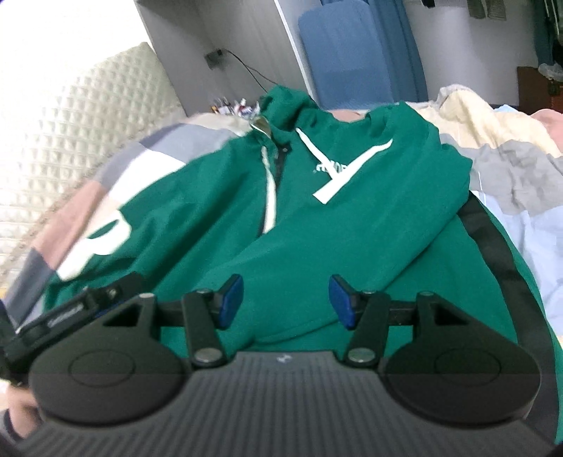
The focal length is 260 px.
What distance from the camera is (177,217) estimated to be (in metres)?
0.393

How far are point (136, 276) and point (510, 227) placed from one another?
16.26 inches

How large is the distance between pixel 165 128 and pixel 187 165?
27.4cm

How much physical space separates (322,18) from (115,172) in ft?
3.511

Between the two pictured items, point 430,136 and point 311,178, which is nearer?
point 430,136

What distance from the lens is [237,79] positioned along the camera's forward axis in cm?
128.8

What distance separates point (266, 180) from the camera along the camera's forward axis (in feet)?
1.610

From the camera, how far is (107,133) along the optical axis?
2.461ft

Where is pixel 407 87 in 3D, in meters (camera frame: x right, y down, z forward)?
(0.855, -0.946, 1.533)

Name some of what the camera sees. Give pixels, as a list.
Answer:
- patchwork quilted bedspread (510, 176)

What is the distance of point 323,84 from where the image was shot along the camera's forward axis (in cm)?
114.6

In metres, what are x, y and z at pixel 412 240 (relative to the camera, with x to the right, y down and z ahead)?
(0.126, 0.020, 0.240)

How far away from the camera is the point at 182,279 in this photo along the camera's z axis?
336 millimetres

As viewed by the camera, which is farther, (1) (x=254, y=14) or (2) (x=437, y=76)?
(2) (x=437, y=76)

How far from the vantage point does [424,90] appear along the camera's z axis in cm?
153.9

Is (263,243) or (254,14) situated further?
(254,14)

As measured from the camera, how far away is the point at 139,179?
579 millimetres

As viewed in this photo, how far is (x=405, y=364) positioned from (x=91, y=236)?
57.7 centimetres
